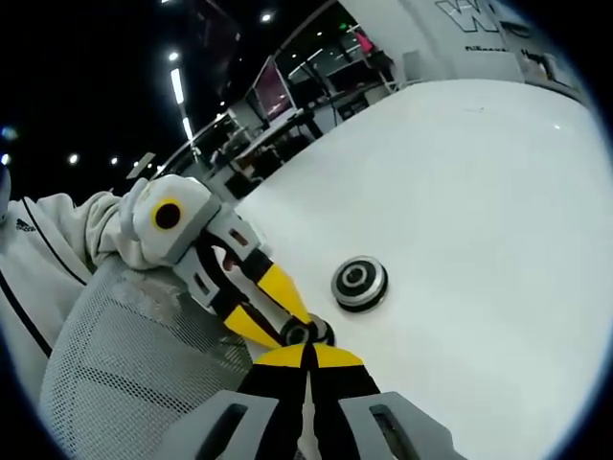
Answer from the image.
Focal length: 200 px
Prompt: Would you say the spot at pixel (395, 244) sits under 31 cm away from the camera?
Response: yes

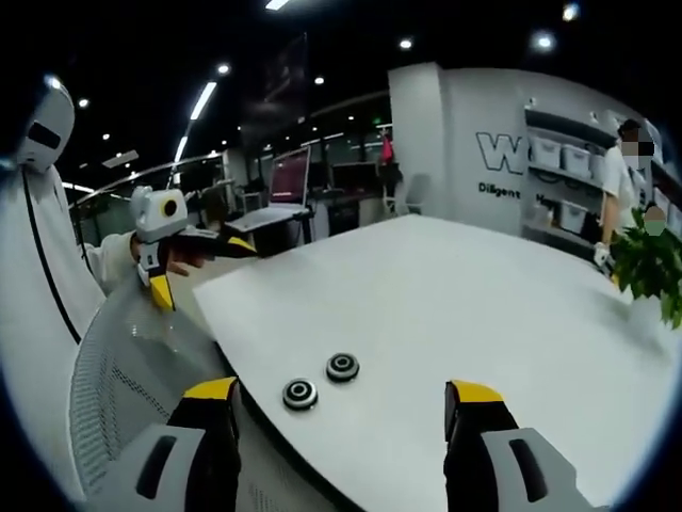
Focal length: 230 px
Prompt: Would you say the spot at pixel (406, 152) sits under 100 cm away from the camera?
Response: no

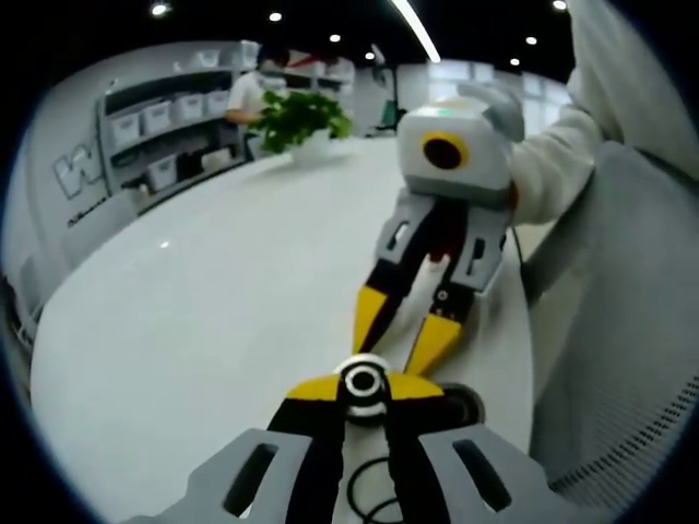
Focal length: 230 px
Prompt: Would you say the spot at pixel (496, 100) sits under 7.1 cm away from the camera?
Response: no

